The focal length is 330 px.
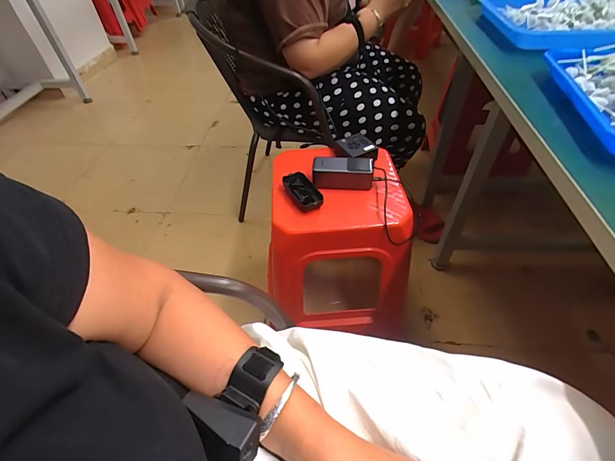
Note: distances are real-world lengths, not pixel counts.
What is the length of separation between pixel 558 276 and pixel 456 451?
3.518ft

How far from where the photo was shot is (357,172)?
0.703 metres

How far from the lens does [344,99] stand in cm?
95.4

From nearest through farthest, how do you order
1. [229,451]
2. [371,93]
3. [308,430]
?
[229,451] < [308,430] < [371,93]

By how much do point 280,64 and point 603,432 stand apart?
0.941 meters

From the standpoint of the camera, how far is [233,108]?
8.097ft

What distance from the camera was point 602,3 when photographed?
0.581 m

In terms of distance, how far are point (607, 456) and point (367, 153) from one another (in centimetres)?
61.3

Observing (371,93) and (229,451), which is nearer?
(229,451)

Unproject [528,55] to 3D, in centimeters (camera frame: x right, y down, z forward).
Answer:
(36.4, -28.8, 54.1)

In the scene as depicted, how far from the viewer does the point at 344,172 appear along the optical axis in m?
0.701

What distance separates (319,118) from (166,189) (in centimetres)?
91.9

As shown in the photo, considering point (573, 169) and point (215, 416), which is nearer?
point (215, 416)

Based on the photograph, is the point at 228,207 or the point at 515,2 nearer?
the point at 515,2

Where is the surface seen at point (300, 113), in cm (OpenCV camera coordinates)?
(-2.2, -35.7, 100.5)

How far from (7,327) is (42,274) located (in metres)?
0.038

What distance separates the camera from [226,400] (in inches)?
10.75

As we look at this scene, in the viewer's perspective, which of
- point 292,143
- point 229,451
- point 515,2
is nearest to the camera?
point 229,451

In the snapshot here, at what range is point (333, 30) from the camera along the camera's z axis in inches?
33.80

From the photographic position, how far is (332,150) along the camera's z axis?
81.8cm

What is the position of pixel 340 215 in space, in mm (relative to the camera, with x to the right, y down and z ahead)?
(67, -32, 679)

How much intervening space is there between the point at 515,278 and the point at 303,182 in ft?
2.872

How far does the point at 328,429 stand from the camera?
26.5 centimetres
